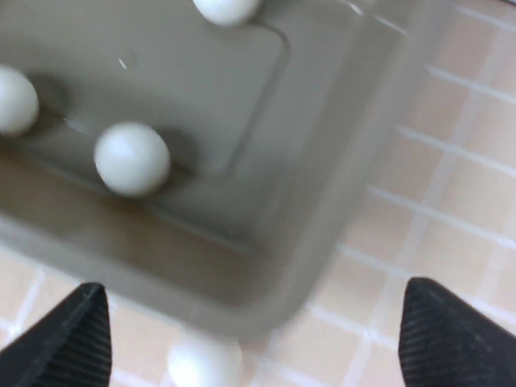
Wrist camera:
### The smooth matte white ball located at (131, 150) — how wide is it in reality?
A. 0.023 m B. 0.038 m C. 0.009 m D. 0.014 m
B. 0.038 m

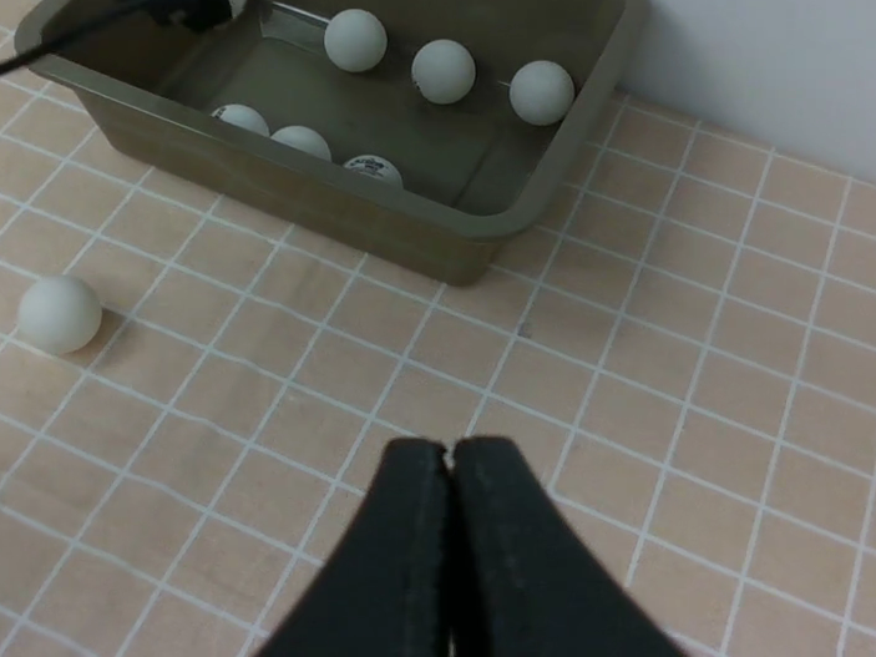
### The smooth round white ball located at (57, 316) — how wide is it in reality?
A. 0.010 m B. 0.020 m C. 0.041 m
C. 0.041 m

